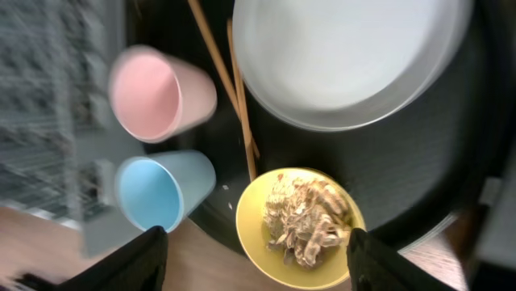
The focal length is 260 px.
1. In centimeters, what are the coordinates of the blue cup in a camera-aligned frame (x forward, y right, z up) whose origin is the gripper's fingertip point?
(19.2, -10.0, -0.5)
